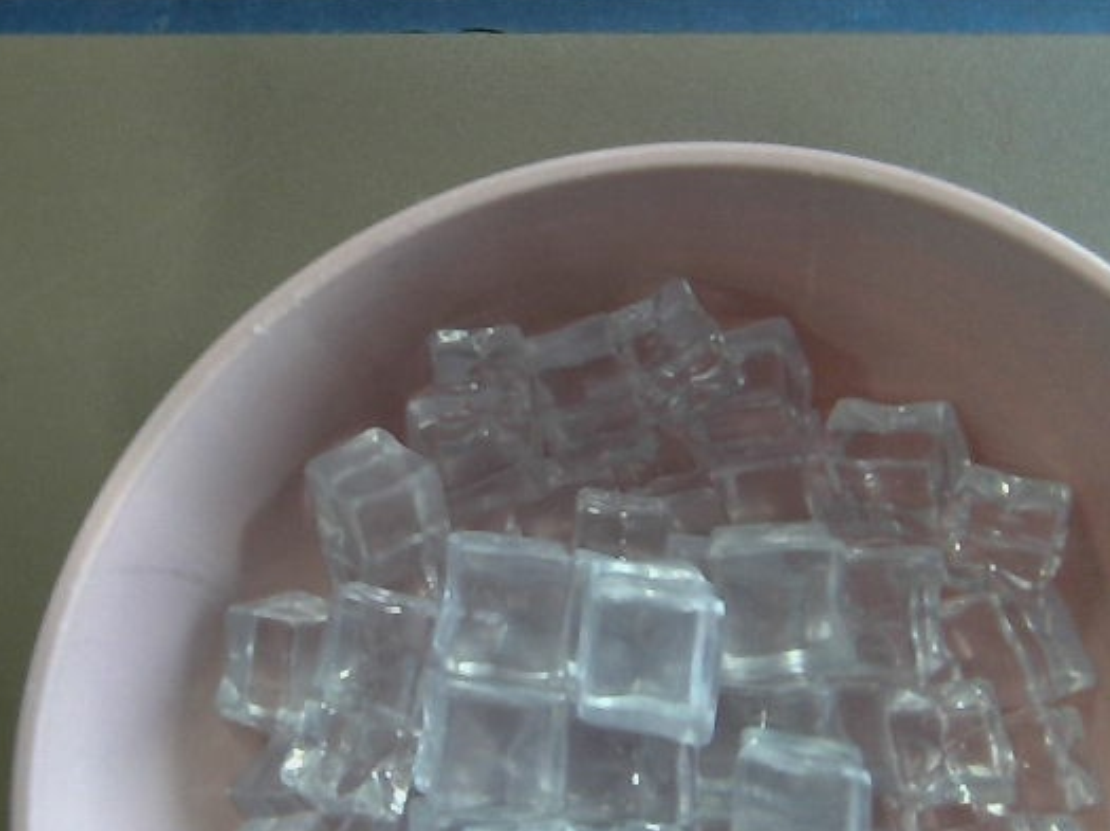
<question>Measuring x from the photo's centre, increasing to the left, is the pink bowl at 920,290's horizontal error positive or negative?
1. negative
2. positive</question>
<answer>1</answer>
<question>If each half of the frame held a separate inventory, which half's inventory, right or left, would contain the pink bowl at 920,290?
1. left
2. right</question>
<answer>2</answer>
